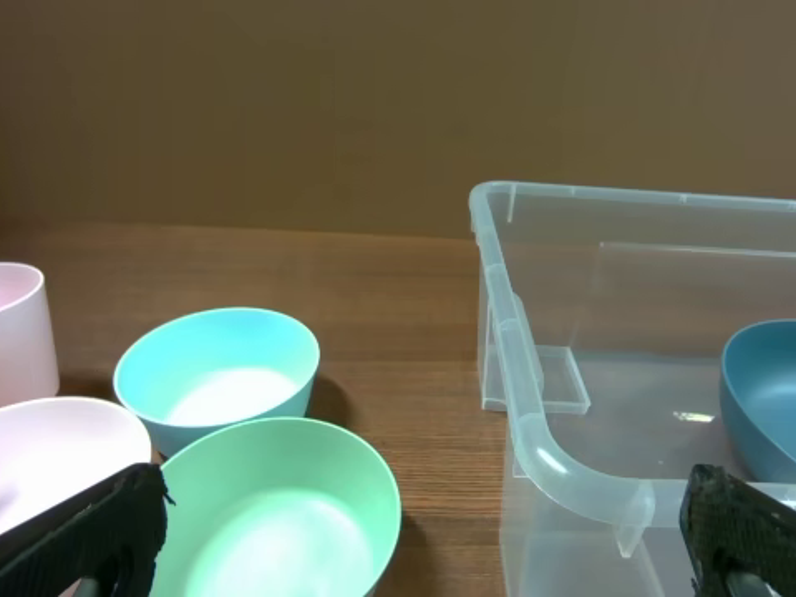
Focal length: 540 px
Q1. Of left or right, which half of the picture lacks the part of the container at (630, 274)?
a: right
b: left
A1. b: left

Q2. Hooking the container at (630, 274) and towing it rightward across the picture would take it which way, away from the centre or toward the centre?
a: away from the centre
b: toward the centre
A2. a: away from the centre

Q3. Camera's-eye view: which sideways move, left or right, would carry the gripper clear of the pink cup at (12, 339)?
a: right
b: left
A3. a: right

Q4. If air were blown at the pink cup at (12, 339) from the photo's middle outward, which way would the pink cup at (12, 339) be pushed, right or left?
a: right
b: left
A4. b: left

